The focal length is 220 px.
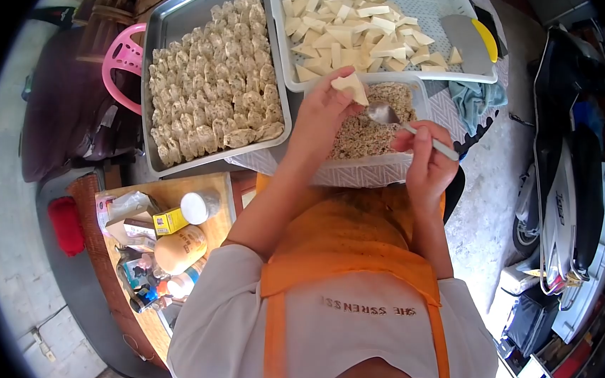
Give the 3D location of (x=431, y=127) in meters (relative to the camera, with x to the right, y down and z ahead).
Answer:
(0.147, -0.071, 0.211)

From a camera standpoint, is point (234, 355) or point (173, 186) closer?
point (234, 355)

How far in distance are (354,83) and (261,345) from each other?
0.30 meters

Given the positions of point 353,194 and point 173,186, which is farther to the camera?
point 173,186

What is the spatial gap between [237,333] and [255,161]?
325mm

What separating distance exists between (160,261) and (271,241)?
1.222ft

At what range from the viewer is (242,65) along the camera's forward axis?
35.5 centimetres

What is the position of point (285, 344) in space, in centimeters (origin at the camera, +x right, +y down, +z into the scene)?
(-1.6, 13.6, 15.5)

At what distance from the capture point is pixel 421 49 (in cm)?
32.4

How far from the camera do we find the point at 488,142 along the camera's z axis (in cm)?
89.9

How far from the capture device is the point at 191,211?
1.630 feet

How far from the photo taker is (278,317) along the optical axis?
0.18 m

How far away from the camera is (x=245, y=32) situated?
13.41 inches

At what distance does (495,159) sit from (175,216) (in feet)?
5.16

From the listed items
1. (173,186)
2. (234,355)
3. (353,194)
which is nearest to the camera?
(234,355)

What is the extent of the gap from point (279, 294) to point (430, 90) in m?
0.45

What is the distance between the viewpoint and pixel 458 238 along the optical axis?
1029 millimetres

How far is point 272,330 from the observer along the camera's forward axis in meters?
0.17

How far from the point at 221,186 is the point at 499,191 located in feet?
4.99

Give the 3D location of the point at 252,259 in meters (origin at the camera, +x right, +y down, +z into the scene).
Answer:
(-0.076, 0.104, 0.308)

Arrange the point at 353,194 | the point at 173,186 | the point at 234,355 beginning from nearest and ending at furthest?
the point at 234,355
the point at 353,194
the point at 173,186

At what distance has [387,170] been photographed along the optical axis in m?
0.41

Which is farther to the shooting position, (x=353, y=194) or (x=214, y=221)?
(x=214, y=221)
